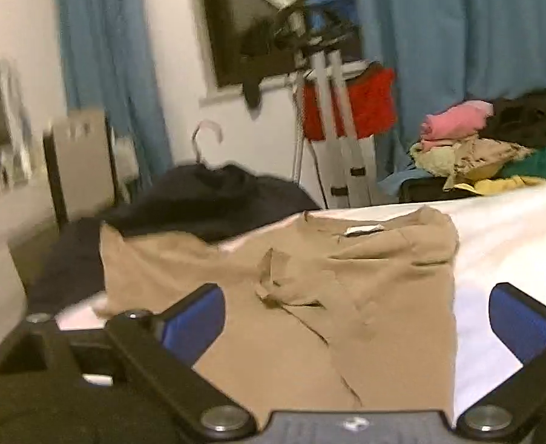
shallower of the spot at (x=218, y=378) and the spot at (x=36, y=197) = spot at (x=218, y=378)
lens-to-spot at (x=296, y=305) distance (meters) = 0.52
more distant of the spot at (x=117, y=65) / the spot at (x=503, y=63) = spot at (x=117, y=65)
